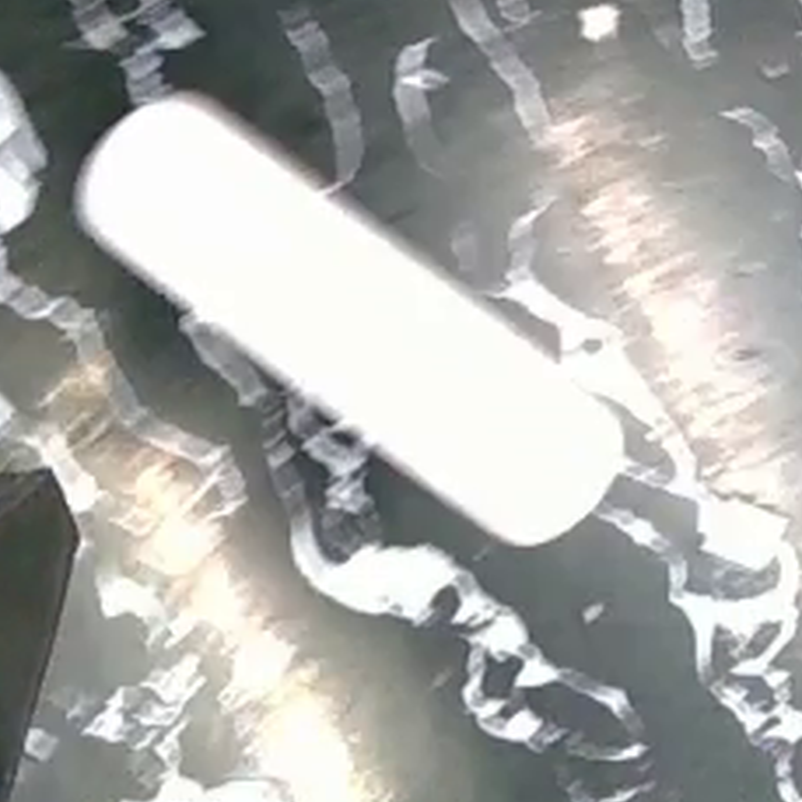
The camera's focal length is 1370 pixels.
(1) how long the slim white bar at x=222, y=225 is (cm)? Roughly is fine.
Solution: The span of the slim white bar at x=222, y=225 along its longest direction is 11 centimetres.
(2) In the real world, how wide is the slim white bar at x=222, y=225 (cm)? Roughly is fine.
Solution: The real-world width of the slim white bar at x=222, y=225 is close to 3 centimetres.
